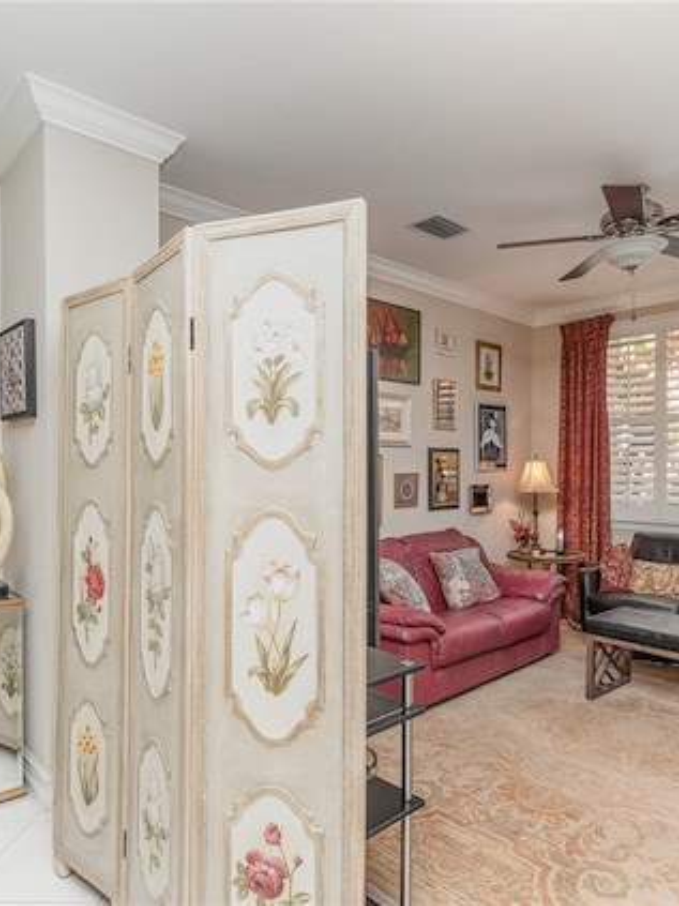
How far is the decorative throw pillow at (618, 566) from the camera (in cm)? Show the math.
Endpoints: (616, 543), (616, 591)
Actual span ≈ 36.6 cm
Apparent span = 591 - 543 = 48 px
Focal length ≈ 640 px
Distance from the camera = focal length · actual span / apparent span = 640 · 36.6 / 48 = 488.0 cm
